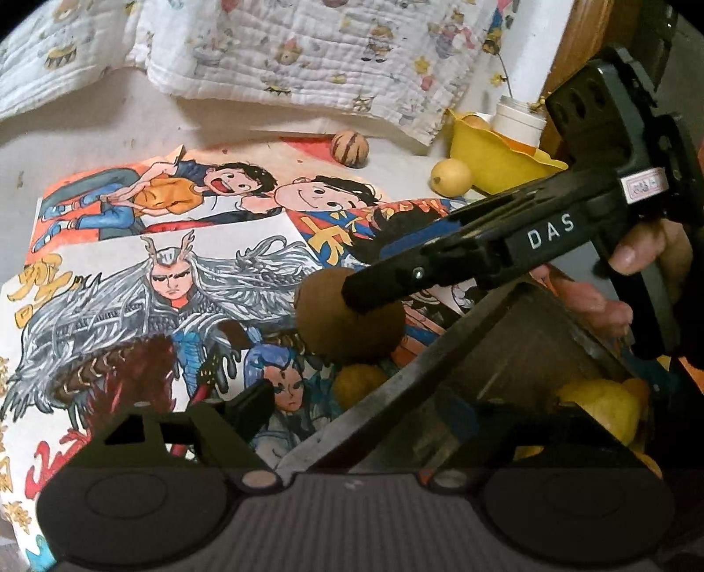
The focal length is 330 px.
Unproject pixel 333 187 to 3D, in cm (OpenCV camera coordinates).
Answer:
(-2.6, -13.4, 35.4)

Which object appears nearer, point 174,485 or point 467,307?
point 174,485

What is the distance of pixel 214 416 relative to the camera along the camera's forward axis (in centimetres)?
8.8

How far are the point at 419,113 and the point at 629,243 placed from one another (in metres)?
0.394

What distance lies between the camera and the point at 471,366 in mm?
204

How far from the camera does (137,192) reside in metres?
0.256

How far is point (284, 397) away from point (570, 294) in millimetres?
168

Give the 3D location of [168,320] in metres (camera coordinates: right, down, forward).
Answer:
(-0.111, 0.009, 0.170)

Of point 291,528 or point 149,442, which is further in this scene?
point 149,442

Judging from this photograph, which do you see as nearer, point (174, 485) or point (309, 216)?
point (174, 485)

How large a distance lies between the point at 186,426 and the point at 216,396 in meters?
0.075

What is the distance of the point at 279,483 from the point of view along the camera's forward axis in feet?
0.190

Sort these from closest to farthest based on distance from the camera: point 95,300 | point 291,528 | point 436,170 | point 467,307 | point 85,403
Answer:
point 291,528
point 85,403
point 95,300
point 467,307
point 436,170

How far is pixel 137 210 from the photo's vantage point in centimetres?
23.9

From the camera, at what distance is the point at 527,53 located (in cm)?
44.0

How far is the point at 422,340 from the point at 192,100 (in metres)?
0.323

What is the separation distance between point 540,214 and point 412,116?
15.80 inches

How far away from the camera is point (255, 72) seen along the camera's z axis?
25.9 centimetres

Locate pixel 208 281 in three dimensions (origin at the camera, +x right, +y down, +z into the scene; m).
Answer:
(-0.099, -0.016, 0.203)

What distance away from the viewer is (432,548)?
39mm

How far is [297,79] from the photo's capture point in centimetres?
30.4

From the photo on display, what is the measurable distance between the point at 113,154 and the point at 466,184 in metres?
0.443

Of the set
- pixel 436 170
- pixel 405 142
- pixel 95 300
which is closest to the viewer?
pixel 95 300
